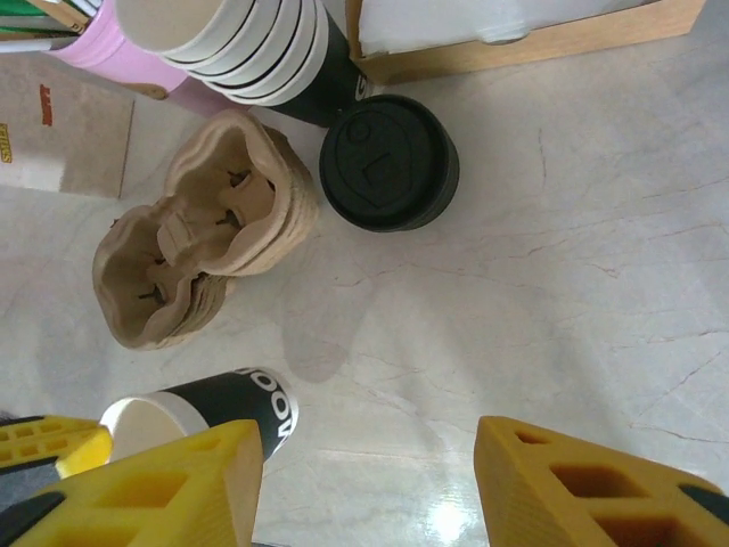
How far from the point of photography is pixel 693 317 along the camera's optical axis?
27.9 centimetres

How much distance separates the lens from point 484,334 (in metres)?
0.332

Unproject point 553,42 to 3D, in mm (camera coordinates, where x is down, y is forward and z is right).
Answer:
(-148, 282, 123)

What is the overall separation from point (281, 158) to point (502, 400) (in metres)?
0.235

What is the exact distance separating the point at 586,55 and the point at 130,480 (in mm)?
350

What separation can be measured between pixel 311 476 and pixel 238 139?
0.292 meters

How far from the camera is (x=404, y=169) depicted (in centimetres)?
27.5

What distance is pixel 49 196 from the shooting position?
541mm

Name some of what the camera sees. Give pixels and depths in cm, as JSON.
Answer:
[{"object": "shallow cardboard tray", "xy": [547, 41], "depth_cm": 28.2}]

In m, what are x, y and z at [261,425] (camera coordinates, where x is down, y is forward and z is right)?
(0.090, 0.268, -0.059)

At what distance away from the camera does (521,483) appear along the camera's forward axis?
0.224ft

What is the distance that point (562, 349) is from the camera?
311mm

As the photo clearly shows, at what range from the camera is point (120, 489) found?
67mm

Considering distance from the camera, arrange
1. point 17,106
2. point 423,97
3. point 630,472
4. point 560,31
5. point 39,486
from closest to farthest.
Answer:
point 630,472, point 39,486, point 560,31, point 423,97, point 17,106

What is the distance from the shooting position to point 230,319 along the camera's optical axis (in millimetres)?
430

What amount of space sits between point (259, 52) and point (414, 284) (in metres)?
0.197

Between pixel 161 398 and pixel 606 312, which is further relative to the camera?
pixel 606 312

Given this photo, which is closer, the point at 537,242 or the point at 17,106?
the point at 537,242
